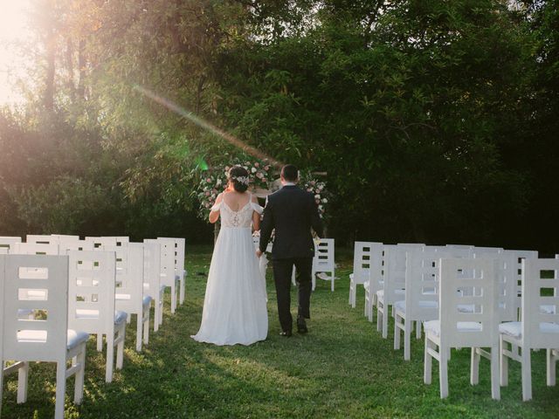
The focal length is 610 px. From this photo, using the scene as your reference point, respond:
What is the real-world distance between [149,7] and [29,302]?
596cm

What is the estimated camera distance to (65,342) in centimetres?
361

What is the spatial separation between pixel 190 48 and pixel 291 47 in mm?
1613

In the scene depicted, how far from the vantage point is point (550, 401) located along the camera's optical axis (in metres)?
4.35

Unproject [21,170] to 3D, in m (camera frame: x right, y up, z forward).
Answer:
(-8.31, 1.25, 19.67)

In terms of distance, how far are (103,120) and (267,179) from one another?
3379mm

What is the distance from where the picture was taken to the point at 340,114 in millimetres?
10164

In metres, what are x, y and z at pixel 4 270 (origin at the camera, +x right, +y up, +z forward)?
(-1.63, -0.36, 3.61)

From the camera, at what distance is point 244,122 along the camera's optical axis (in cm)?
888

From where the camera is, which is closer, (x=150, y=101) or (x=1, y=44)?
(x=150, y=101)

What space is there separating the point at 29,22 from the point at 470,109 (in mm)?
15655

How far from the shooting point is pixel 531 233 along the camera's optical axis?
19.7 m

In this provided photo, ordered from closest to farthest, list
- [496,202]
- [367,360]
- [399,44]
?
[367,360] → [399,44] → [496,202]

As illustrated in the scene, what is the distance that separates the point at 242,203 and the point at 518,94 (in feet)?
37.3

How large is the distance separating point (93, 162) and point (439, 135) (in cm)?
1189

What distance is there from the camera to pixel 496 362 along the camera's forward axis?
438cm

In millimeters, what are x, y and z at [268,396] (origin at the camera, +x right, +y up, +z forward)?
(-76, -1312, 4277)

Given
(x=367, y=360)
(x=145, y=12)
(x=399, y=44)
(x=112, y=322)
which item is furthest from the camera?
(x=399, y=44)

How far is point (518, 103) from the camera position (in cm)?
1866

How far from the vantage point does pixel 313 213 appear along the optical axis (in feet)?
21.7

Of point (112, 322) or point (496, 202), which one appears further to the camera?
point (496, 202)

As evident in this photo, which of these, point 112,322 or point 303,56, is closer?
point 112,322

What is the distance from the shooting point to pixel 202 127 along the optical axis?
33.0 ft
